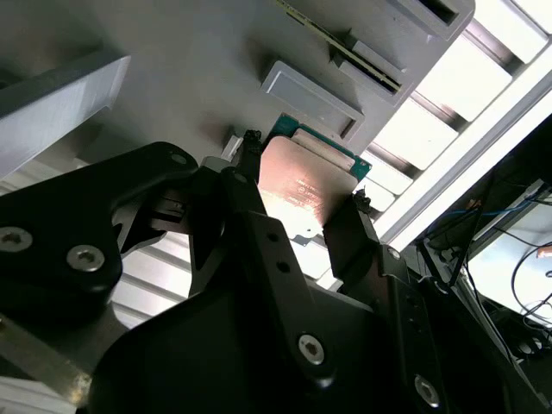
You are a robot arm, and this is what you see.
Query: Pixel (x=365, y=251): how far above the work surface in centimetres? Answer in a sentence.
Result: It's 10.3 cm up.
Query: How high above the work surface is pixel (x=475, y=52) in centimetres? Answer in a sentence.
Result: Its height is 0.0 cm.
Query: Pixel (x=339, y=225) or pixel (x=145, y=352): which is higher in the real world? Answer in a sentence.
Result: Pixel (x=145, y=352) is higher.
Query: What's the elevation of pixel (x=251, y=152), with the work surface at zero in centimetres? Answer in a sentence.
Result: It's 7.7 cm up.
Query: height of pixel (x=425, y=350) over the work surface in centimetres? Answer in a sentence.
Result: Its height is 15.3 cm.
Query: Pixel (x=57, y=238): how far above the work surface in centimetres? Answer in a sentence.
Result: Its height is 14.5 cm.
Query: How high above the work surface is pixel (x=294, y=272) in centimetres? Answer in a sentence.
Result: Its height is 14.1 cm.
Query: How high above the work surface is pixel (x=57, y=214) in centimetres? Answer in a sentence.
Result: Its height is 13.9 cm.
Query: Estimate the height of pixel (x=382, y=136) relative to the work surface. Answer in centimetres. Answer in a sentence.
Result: It's 0.0 cm up.
